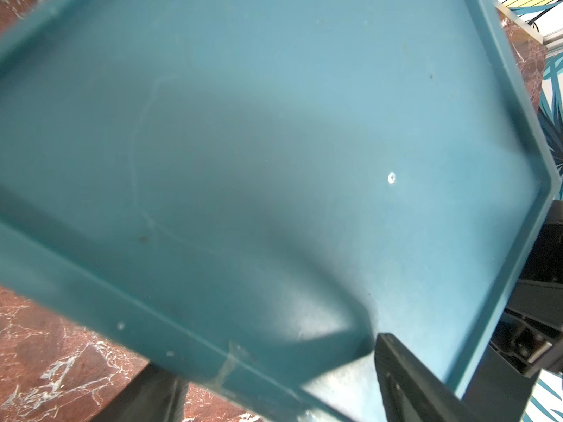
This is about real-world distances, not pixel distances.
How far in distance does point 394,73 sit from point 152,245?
0.339 ft

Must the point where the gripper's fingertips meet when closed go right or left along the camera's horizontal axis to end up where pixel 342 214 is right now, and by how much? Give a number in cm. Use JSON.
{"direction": "right", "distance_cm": 2.2}

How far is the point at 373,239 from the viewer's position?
0.094m

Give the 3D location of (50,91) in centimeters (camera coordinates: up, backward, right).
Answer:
(2.7, -5.6, -5.5)

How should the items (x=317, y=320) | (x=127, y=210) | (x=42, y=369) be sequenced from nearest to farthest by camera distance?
(x=127, y=210)
(x=317, y=320)
(x=42, y=369)

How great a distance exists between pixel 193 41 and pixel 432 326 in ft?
0.465

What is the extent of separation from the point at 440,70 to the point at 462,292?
3.95 inches

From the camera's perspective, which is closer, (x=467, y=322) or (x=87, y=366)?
(x=467, y=322)

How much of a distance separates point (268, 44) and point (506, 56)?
123mm

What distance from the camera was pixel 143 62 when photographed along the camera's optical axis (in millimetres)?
62

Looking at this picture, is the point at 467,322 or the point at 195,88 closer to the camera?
the point at 195,88

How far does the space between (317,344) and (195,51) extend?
0.317 ft

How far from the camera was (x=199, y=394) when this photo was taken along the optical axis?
0.970 ft

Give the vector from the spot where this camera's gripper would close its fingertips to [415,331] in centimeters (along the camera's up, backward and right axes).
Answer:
(-0.1, -1.1, 6.0)

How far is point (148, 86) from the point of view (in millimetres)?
61

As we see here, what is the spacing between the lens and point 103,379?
25.6 cm

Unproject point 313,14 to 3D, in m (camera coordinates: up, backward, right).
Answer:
(0.062, -0.079, 0.011)

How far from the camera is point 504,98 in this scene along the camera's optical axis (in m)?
0.122

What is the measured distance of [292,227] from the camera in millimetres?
80

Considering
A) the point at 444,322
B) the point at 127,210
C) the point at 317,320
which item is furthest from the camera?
the point at 444,322

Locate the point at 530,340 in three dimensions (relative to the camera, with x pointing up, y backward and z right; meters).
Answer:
(-0.078, -0.152, 0.161)

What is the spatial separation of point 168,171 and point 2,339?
304 mm

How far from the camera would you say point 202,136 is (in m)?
0.067

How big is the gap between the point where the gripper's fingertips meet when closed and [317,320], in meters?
0.020

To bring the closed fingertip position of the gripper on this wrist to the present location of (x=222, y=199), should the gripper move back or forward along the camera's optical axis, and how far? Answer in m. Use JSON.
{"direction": "back", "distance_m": 0.025}

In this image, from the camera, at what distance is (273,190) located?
0.077 m
